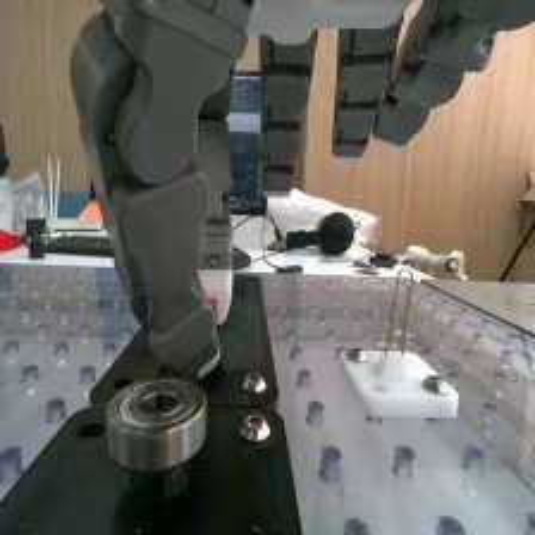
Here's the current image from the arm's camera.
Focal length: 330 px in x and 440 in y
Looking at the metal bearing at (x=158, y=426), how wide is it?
0.021 metres
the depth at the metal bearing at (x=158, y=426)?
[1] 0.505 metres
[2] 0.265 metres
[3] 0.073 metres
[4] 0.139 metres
3
